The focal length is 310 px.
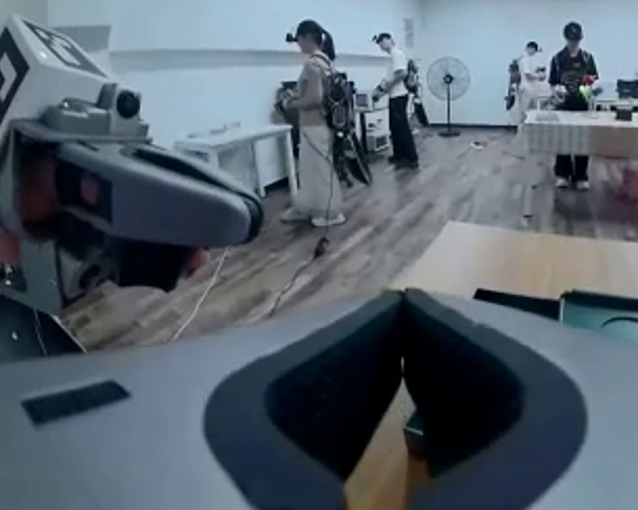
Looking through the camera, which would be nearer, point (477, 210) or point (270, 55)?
point (477, 210)

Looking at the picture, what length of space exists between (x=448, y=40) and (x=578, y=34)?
11.398 feet

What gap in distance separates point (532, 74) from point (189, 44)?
4.32 meters

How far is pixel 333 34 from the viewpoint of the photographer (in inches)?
128.62

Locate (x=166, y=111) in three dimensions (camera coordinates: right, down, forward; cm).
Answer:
(-130.1, -106.2, 238.0)

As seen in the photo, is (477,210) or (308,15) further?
(308,15)

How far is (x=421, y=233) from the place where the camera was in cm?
222.0

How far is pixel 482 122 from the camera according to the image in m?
4.76

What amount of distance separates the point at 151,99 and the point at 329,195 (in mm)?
1605

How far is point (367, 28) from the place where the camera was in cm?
363.2

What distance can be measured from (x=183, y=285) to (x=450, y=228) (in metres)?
1.80

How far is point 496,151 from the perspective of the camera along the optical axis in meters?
3.68

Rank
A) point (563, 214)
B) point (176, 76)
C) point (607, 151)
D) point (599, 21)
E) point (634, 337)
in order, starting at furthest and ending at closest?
point (599, 21) → point (176, 76) → point (563, 214) → point (607, 151) → point (634, 337)

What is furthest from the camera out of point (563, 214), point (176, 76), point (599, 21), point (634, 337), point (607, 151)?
point (599, 21)

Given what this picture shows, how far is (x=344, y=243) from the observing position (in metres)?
2.29

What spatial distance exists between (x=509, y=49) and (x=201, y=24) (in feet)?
15.52

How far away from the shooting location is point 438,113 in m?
5.10

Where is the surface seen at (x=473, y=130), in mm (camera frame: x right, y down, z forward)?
(2802, -2165, 4950)

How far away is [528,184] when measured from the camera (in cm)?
254.3

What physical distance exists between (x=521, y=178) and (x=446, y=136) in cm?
243.8

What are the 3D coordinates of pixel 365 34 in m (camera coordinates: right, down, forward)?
(0.522, -3.036, 3.640)

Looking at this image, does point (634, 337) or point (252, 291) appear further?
point (252, 291)

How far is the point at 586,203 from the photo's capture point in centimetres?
199.4
